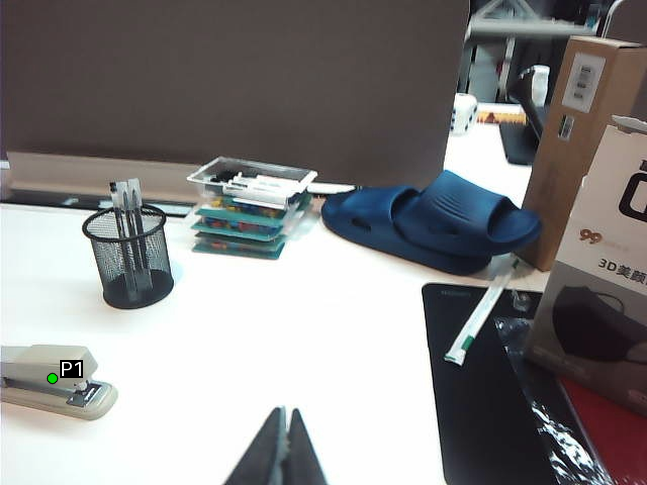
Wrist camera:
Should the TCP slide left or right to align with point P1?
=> left
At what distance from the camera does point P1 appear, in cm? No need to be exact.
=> 40 cm
